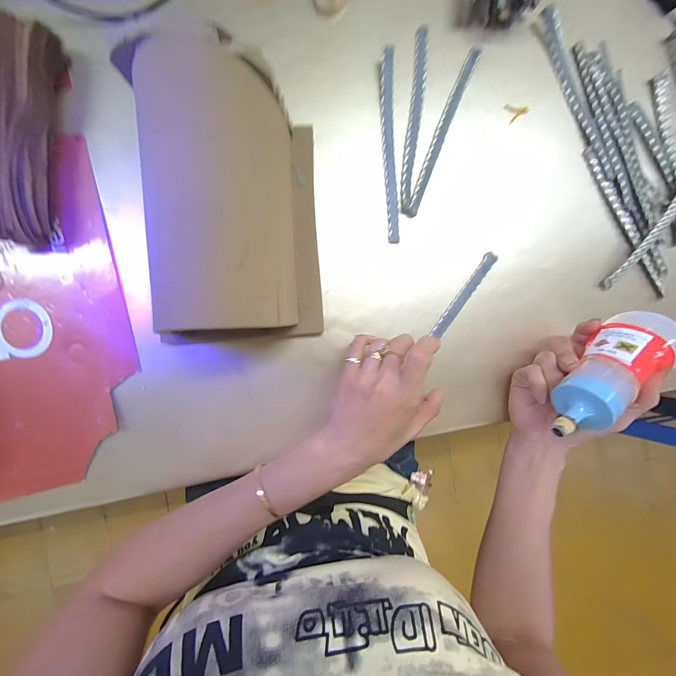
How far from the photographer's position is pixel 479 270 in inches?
12.82

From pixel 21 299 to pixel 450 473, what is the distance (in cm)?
116.1

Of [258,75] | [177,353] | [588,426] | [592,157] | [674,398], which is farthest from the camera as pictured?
[674,398]

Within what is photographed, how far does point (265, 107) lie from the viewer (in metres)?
0.24

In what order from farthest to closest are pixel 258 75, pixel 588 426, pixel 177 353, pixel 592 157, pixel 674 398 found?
pixel 674 398, pixel 592 157, pixel 177 353, pixel 588 426, pixel 258 75

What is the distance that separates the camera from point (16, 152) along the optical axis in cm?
25.4

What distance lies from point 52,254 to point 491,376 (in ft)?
1.54

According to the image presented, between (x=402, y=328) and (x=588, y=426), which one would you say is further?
(x=402, y=328)

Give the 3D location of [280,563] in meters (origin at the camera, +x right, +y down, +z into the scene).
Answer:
(-0.050, 0.197, 0.263)

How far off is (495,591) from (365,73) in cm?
56.5

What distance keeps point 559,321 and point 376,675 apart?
1.155 feet

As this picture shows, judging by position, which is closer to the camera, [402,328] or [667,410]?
[402,328]

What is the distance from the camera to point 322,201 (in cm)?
31.7

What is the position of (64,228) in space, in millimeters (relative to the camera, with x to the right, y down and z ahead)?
(-262, -105, 288)

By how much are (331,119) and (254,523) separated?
0.40 meters

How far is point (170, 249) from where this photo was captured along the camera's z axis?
22.2 cm

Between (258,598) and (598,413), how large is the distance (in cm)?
28.3

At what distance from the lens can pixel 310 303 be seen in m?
0.31

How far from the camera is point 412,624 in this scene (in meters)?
0.18

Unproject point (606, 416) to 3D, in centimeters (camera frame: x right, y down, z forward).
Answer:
(21.2, 6.2, 23.7)

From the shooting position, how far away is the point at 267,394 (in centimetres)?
31.1

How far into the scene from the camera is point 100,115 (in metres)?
0.29

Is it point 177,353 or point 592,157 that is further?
point 592,157
